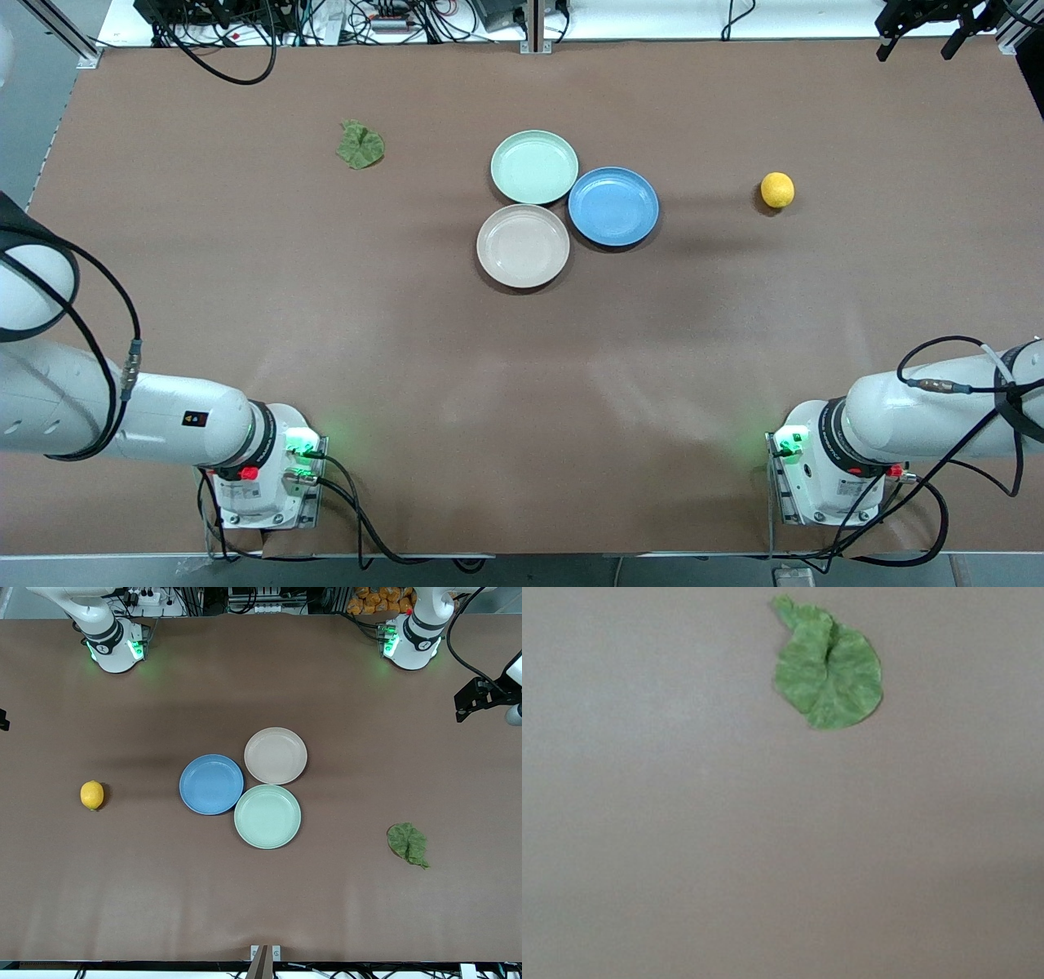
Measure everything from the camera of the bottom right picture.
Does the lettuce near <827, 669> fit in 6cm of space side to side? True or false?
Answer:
False.
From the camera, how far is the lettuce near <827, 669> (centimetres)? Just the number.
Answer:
59.0
